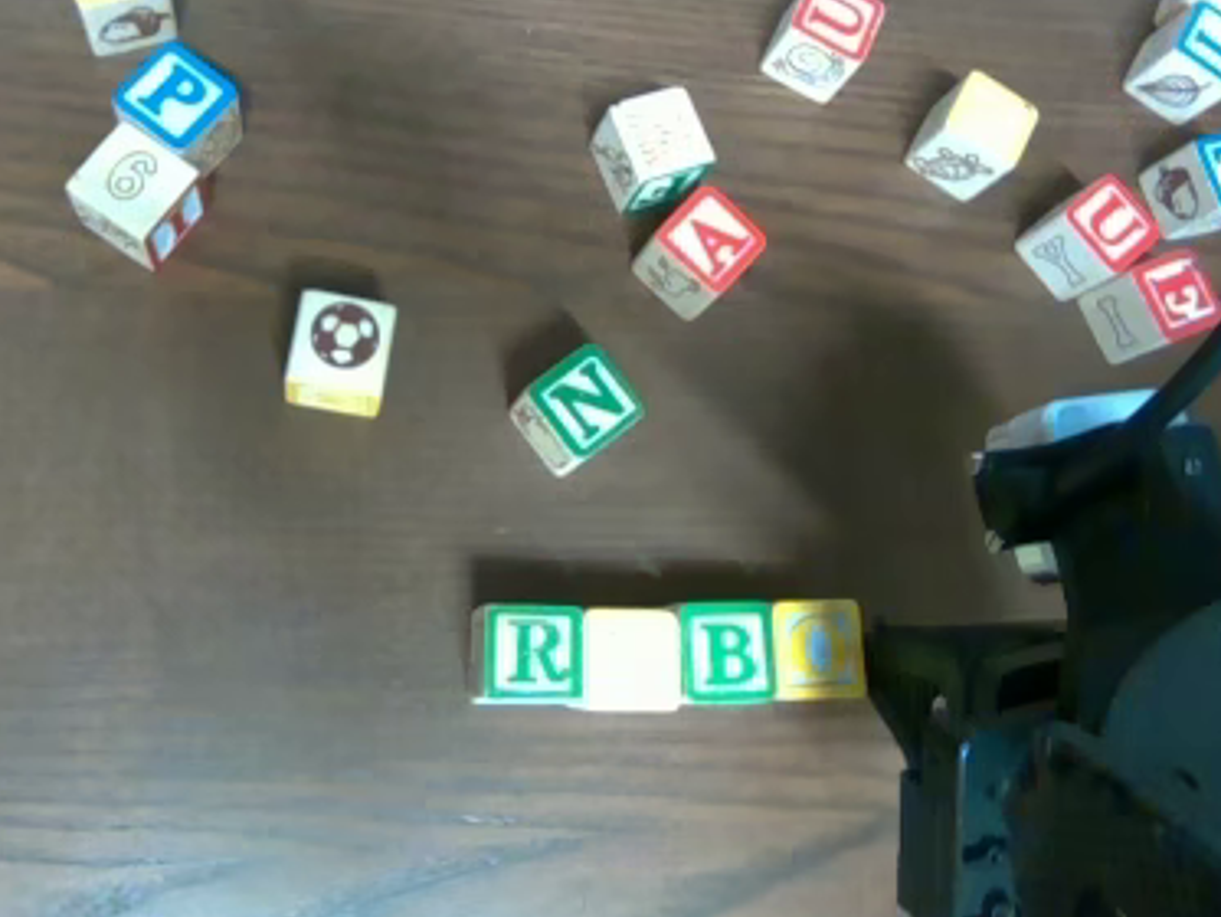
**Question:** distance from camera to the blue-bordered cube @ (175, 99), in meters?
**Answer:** around 0.338 m

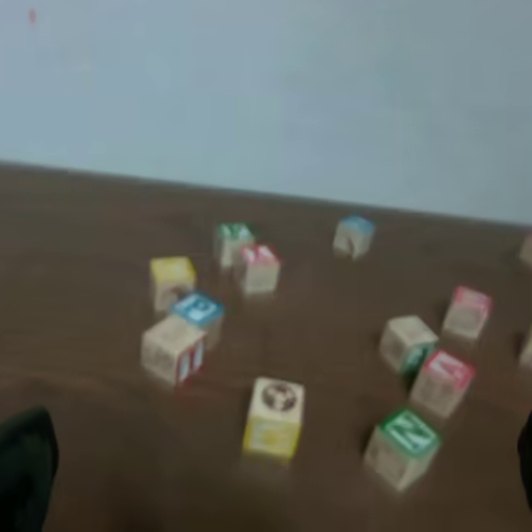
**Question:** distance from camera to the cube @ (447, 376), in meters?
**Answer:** around 0.324 m

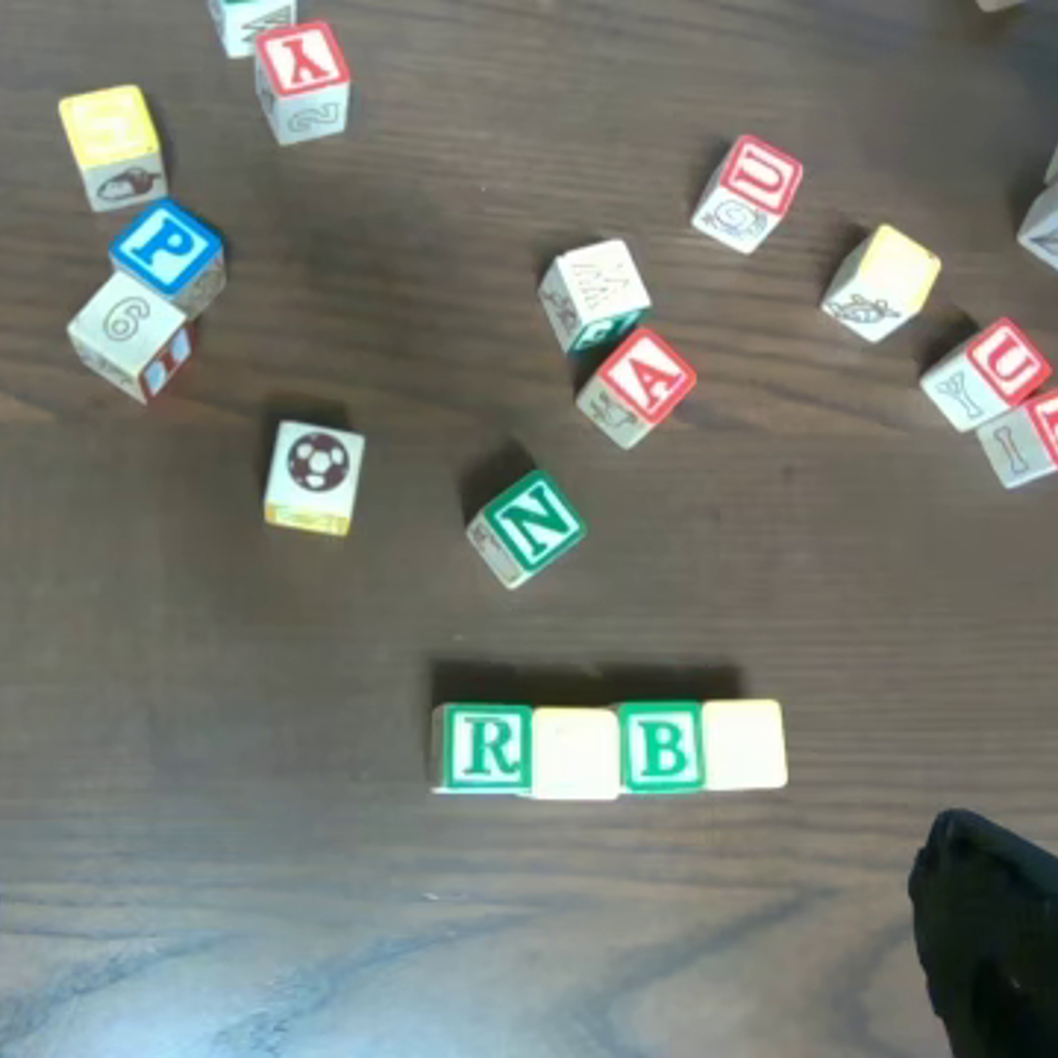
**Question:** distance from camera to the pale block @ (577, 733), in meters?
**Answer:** around 0.322 m

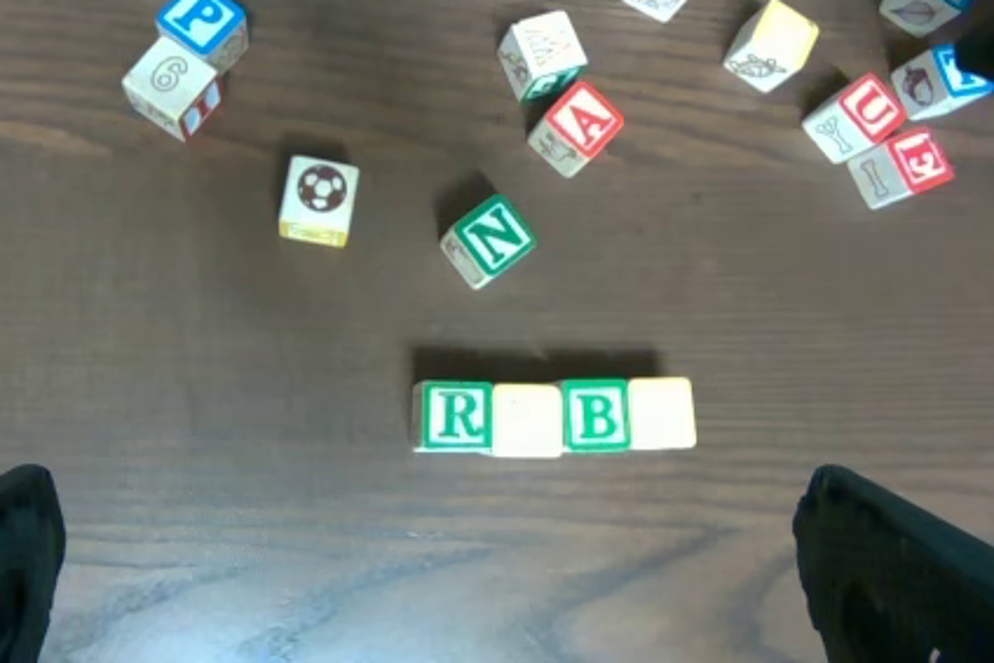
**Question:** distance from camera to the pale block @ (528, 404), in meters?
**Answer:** around 0.322 m

